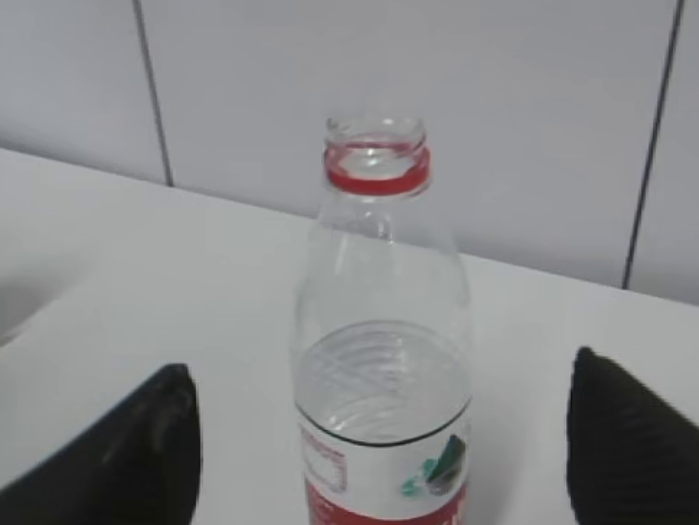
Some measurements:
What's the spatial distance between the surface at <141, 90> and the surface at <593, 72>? 15 in
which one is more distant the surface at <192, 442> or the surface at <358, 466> the surface at <358, 466>
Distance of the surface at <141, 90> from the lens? 25 in
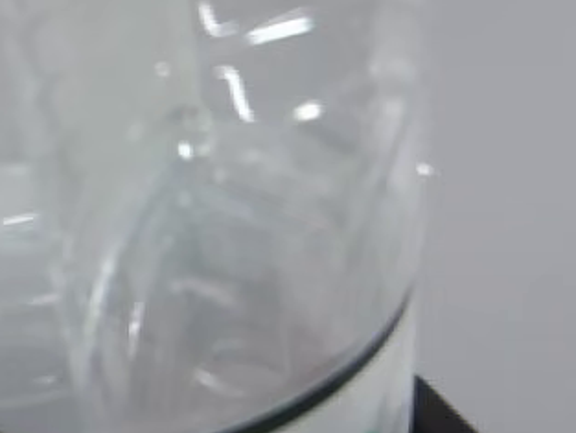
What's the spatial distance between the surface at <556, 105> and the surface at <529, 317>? 3 in
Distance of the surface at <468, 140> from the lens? 15 in
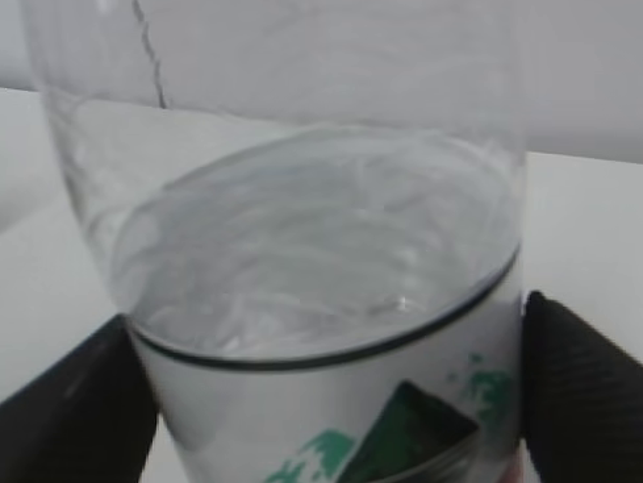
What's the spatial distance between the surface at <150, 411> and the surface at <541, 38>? 11 in
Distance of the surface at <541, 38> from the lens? 13 in
